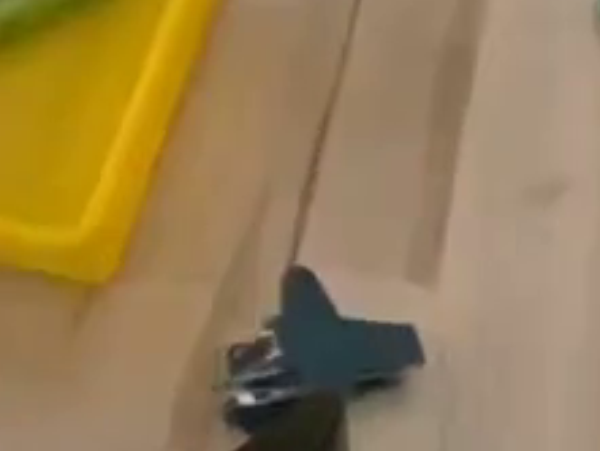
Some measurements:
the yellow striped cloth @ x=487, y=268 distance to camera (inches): no yellow striped cloth in view
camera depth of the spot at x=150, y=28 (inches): 12.7
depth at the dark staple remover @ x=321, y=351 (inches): 9.8
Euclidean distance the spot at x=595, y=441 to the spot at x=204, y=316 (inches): 4.9
